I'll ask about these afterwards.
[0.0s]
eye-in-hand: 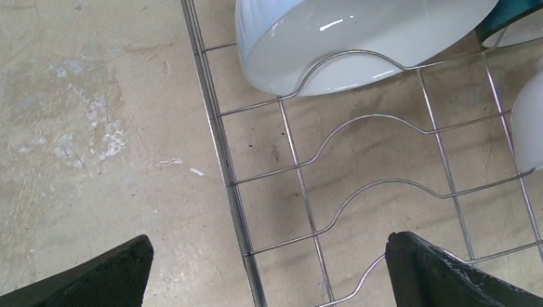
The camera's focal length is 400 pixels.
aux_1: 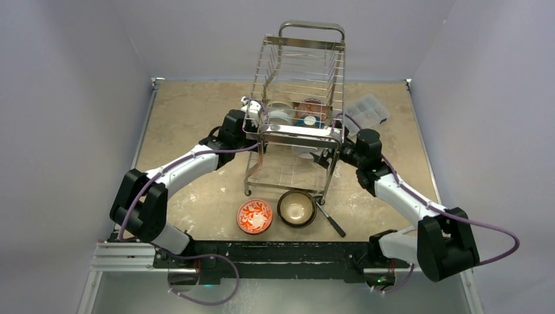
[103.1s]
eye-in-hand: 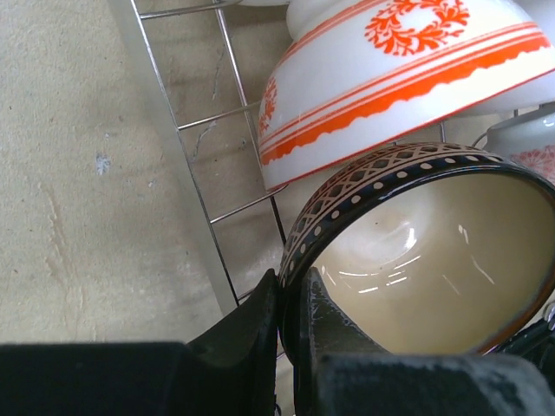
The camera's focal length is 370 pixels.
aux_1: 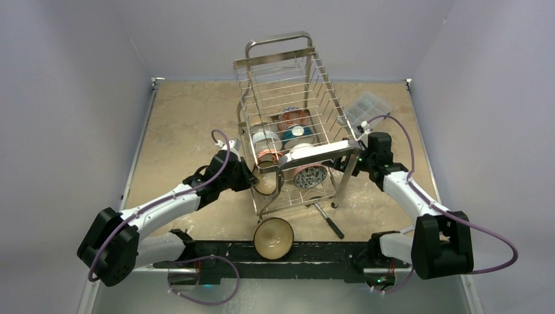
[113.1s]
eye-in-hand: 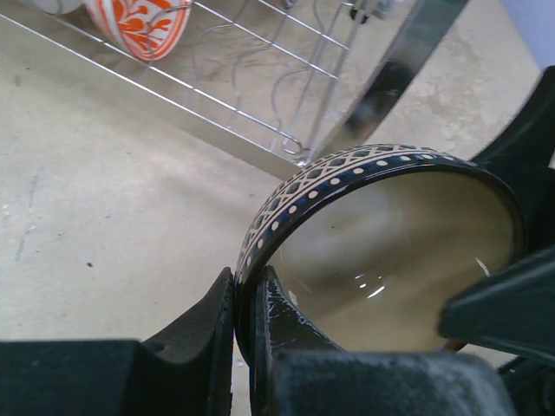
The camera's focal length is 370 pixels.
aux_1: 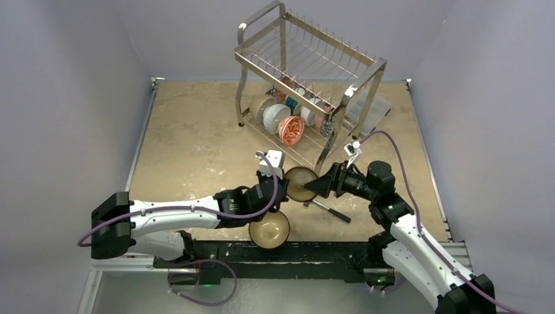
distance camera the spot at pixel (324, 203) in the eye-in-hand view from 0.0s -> Approximately 26.3 cm.
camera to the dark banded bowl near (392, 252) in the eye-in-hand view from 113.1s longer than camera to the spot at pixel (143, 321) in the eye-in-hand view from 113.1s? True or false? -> False.
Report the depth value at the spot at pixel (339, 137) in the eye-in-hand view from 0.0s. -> It's roughly 26.9 cm from the lens.
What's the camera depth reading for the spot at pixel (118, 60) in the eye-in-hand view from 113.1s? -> 33.2 cm or so.
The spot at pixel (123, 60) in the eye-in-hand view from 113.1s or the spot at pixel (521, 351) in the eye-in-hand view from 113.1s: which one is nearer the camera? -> Looks like the spot at pixel (521, 351) in the eye-in-hand view from 113.1s.
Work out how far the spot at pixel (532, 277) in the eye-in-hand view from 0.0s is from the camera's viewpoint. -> Somewhere near 25.5 cm.
